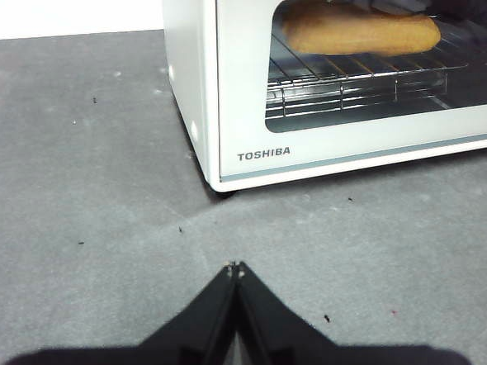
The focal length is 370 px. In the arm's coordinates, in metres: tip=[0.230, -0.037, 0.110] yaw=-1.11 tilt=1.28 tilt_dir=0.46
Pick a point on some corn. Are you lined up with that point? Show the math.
Corn: pixel (362, 30)
Where the gripper would land if it went straight down: below the picture
Error right in the picture: about 0.095 m
Error up in the picture: about 0.224 m
Picture right, in the arm's axes = (cos(yaw), sin(yaw)) = (cos(-1.11), sin(-1.11)) = (0.445, -0.896)
Picture up, in the arm's axes = (-sin(yaw), cos(yaw)) = (0.896, 0.445)
Move = error right * picture right + error up * picture up = 0.095 * (0.445, -0.896) + 0.224 * (0.896, 0.445) = (0.243, 0.015) m
Target = tip + move = (0.230, -0.037) + (0.243, 0.015) = (0.473, -0.022) m
Distance to move = sqrt(0.243^2 + 0.015^2) = 0.243 m
Lined up (within 0.02 m)? 0.243 >= 0.02, so no
